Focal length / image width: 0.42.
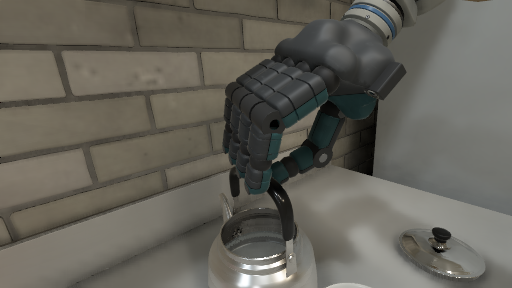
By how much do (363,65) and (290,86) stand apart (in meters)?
0.068

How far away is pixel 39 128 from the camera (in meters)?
0.312

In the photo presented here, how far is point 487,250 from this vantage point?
1.197 ft

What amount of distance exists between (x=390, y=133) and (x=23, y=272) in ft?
2.749

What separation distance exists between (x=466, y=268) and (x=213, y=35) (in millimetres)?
561

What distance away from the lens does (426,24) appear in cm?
54.5

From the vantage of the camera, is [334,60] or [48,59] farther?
[48,59]

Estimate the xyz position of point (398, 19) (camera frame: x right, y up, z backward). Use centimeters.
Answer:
(14.1, 12.4, -22.2)

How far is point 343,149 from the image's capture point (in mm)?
812

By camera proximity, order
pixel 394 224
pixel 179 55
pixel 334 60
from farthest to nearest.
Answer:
pixel 394 224, pixel 179 55, pixel 334 60

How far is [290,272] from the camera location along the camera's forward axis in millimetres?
255

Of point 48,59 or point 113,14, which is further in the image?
point 113,14

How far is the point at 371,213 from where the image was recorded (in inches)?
18.97

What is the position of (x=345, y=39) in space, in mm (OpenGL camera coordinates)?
(87, 101, -216)

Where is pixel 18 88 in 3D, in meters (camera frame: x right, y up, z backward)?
(-0.311, 0.073, -0.293)

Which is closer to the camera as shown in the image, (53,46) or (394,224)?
(53,46)

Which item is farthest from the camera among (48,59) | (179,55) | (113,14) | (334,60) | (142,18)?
(179,55)

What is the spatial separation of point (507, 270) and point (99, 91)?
666 millimetres

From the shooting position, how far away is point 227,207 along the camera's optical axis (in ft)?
1.262

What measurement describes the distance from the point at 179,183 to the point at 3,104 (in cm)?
27.0

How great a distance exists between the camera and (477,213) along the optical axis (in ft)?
1.498

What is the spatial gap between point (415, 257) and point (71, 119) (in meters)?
0.563

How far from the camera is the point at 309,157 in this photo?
11.28 inches
